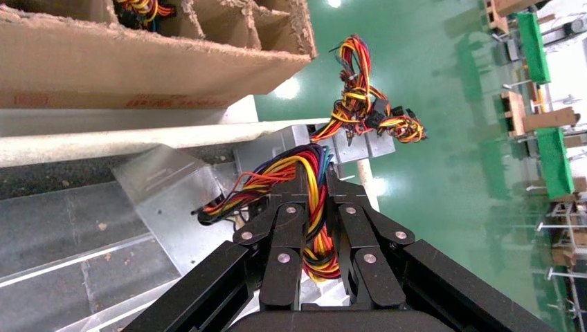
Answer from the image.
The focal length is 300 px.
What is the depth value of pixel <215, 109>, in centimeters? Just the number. 65.2
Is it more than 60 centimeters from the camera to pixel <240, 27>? No.
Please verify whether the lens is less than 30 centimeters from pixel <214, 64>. No.
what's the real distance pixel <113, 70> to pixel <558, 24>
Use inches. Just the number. 213.7
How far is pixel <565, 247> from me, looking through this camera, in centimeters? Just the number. 466.3
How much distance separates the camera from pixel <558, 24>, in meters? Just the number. 3.929
